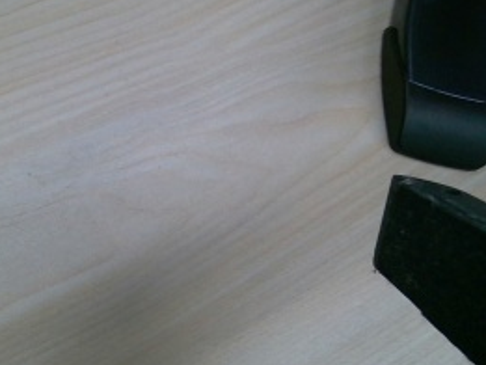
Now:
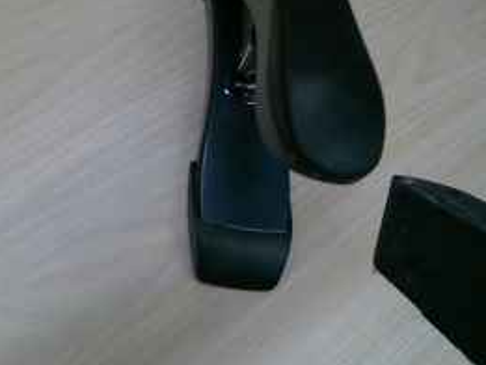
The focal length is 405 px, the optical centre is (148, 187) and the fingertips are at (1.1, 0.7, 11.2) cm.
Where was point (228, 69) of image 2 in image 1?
out of view
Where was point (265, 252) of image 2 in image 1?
[479, 127]
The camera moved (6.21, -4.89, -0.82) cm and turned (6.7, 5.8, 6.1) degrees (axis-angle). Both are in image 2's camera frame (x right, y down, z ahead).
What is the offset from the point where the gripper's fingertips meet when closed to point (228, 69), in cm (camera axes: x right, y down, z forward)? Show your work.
Match in image 1: out of view, so can't triangulate
Depth ≈ 22.6 cm
Right of the camera = (x - centre x) · depth / focal length = (228 - 148) · 22.6 / 405 = 4.5 cm
Down from the camera = (y - centre y) · depth / focal length = (69 - 187) · 22.6 / 405 = -6.6 cm
From the fingertips = (right, down, depth) - fingertips = (4.5, -6.6, 22.6) - (1.1, 0.7, 11.2) = (3.4, -7.3, 11.4) cm
Would closing now pinch that exact spot? no
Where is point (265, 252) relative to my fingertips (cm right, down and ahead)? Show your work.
Match in image 1: (479, 127)
Lens distortion: small
Without the rotation = (479, 127) rotated by (-6.7, -5.8, -6.1) degrees = (407, 148)
Disparity in x = 407 - 265 = 142 px
Pixels from centre = 407 - 148 = 259 px
Depth = (focal length · move right - pixels from centre · move ahead) / disparity = (405 · 6.21 - 259 · (-0.82)) / 142 = (2515.05 - (-212.38)) / 142 = 2727.43 / 142 = 19.2 cm
Right of the camera = (x - centre x) · depth / focal length = (265 - 148) · 19.2 / 405 = 5.5 cm
Down from the camera = (y - centre y) · depth / focal length = (252 - 187) · 19.2 / 405 = 3.1 cm
From the fingertips = (right, down, depth) - fingertips = (5.5, 3.1, 19.2) - (1.1, 0.7, 11.2) = (4.4, 2.4, 8.0) cm
Would closing now pinch that exact spot? no
